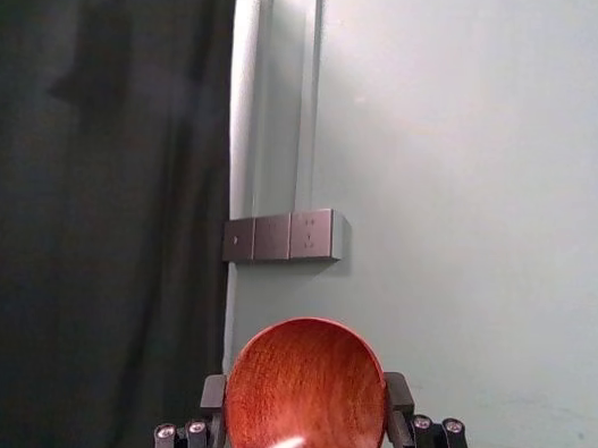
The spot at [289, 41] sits 95.1 cm from the camera.
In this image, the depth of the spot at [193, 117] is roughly 93.2 cm.
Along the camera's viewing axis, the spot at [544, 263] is 61.6 cm out.
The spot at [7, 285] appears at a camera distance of 70.4 cm.
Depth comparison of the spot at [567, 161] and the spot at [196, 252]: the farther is the spot at [196, 252].
